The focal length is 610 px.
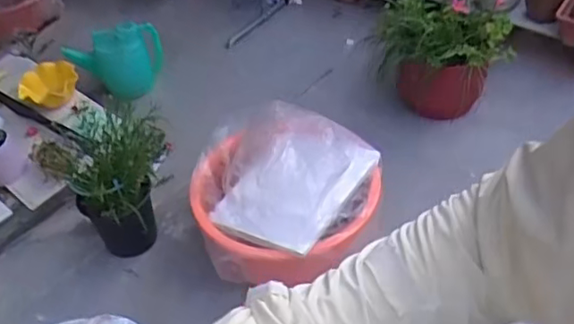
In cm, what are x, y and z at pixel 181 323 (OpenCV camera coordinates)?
(-33.6, 51.1, 193.0)

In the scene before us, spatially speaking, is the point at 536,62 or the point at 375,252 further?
the point at 536,62

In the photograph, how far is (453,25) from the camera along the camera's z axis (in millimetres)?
2499

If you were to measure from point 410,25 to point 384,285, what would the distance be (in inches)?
86.54

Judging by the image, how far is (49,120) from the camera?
2.160 metres

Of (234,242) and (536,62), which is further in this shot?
(536,62)

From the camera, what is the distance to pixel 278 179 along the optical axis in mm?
1656

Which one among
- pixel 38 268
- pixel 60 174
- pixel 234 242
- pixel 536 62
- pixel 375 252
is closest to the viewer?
pixel 375 252

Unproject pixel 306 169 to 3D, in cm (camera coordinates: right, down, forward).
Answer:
(5.1, 2.0, 162.3)

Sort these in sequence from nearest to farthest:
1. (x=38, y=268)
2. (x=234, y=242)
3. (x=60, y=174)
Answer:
1. (x=234, y=242)
2. (x=60, y=174)
3. (x=38, y=268)

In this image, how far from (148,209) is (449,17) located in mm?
1513

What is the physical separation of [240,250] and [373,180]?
462 millimetres

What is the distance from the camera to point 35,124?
215.0 centimetres

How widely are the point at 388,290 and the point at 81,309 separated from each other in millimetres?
1669

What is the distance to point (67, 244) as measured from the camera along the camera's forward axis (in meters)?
2.022

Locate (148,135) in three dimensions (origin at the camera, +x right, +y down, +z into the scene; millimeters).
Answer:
(-389, -74, 1717)

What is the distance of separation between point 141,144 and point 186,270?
49.2 cm

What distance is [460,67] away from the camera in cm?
231.1

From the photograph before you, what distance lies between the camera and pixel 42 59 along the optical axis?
2.378m

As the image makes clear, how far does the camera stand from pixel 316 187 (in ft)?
5.298

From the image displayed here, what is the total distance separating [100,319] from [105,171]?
42.1 cm

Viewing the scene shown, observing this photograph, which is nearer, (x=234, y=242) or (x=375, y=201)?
(x=234, y=242)

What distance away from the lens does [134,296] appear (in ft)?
6.171
